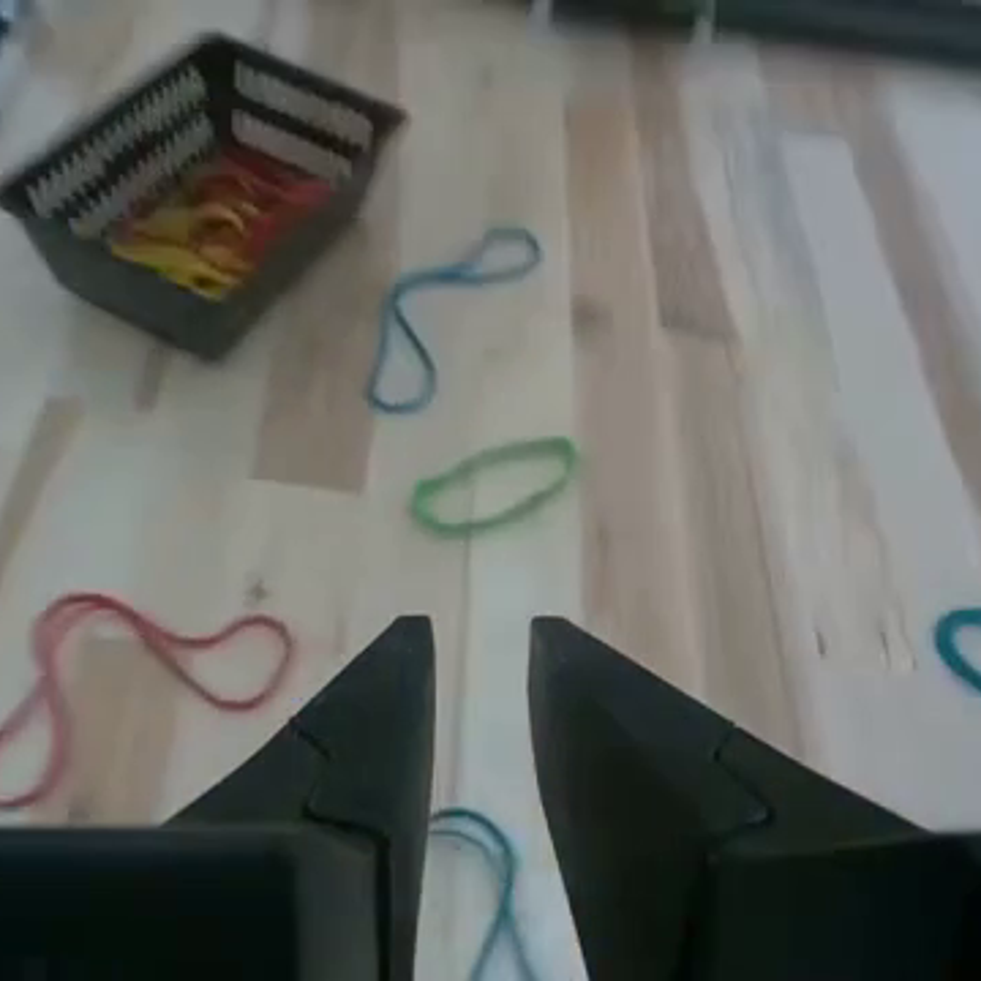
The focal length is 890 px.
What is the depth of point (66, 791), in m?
0.277
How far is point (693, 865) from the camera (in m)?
0.061
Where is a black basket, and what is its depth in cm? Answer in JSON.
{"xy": [227, 96], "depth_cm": 43.3}
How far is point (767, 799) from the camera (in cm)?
6.3
